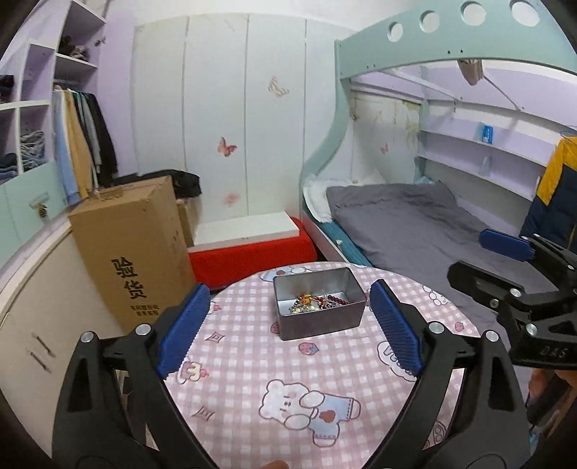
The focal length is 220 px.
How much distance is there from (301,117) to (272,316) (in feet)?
4.291

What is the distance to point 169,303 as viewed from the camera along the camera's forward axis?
0.831m

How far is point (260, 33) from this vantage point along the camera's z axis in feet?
3.379

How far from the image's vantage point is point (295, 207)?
1620 mm

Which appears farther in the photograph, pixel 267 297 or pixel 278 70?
pixel 278 70

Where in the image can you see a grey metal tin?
(319, 316)

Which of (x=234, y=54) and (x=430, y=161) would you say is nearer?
(x=234, y=54)

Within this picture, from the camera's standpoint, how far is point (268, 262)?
131.2 centimetres

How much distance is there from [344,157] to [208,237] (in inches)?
42.77

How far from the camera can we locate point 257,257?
1277 millimetres

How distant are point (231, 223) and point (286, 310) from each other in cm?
111.4

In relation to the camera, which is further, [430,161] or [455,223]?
[430,161]

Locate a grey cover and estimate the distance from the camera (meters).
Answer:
[415,224], 1.098 meters

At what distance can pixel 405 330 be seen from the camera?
74 mm

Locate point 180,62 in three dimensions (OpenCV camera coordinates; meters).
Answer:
(-0.668, -0.974, 0.978)

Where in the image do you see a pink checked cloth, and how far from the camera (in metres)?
[289, 375], 0.267 metres

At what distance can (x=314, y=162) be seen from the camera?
4.888 feet

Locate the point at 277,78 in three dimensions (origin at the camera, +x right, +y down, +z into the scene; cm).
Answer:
(-8.4, -91.0, 120.1)

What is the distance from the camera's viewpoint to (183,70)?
1007 millimetres

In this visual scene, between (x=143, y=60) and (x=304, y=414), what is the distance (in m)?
1.706

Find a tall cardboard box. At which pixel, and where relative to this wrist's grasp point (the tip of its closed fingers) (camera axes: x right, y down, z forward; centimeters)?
[133, 249], offset (-59.3, 6.6, 56.1)
